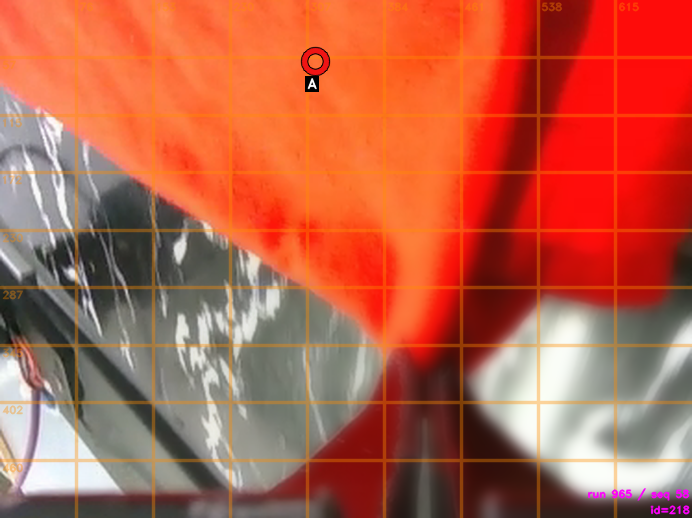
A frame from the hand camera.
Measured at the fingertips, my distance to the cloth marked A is 68 mm.
